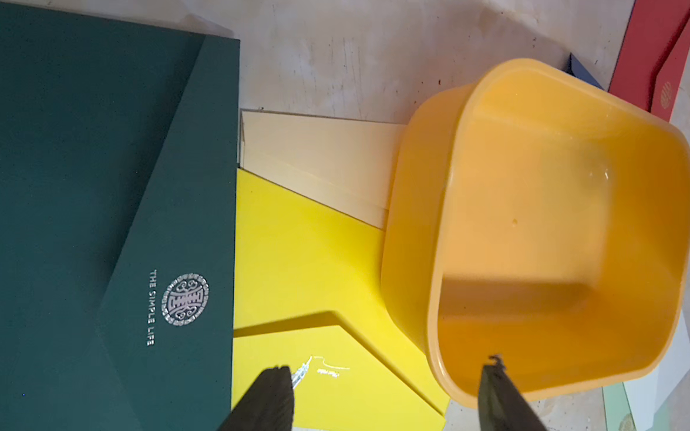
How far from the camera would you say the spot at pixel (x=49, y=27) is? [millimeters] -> 157 millimeters
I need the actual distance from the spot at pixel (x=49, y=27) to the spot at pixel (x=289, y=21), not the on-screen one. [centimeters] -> 9.9 centimeters
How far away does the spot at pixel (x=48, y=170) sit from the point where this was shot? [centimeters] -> 16.5 centimeters
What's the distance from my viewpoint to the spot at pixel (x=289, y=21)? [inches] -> 7.7 inches
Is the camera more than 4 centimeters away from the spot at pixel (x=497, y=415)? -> yep
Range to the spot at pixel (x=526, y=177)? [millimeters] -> 281 millimeters
